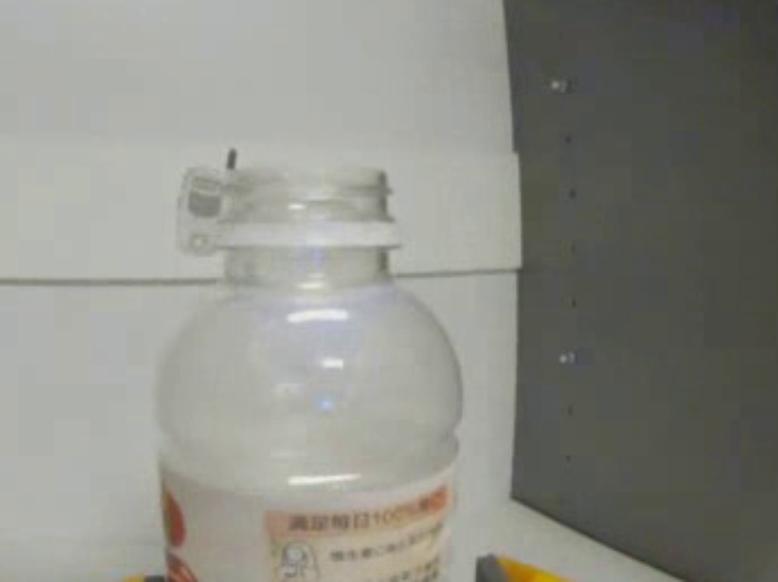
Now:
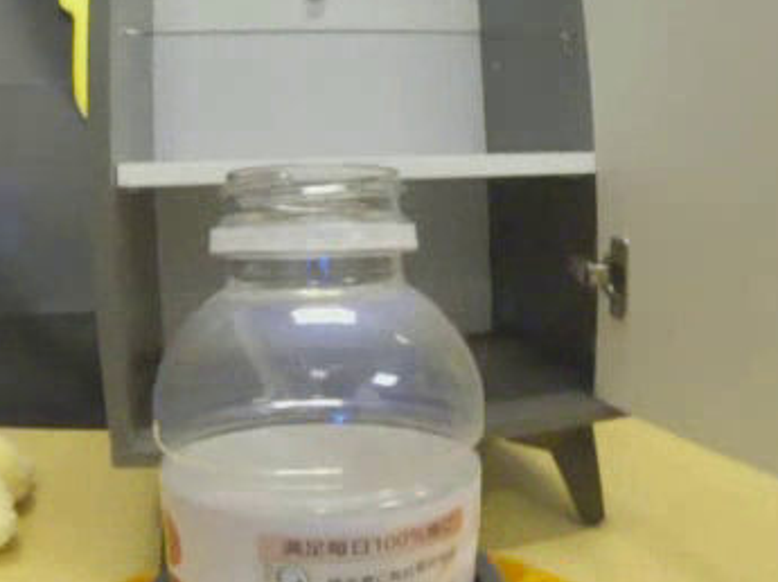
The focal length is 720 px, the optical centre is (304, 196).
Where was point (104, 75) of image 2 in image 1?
moved
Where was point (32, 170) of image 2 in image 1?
out of view
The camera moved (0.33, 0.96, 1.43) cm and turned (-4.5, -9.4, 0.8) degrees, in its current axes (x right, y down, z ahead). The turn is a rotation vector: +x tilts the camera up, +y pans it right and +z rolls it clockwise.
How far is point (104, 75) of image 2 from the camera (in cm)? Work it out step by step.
Match in image 1: it moved, so can't triangulate
Depth by eye: about 10.9 cm
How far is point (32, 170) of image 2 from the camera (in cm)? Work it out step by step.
Match in image 1: out of view, so can't triangulate
Depth by eye: about 24.7 cm
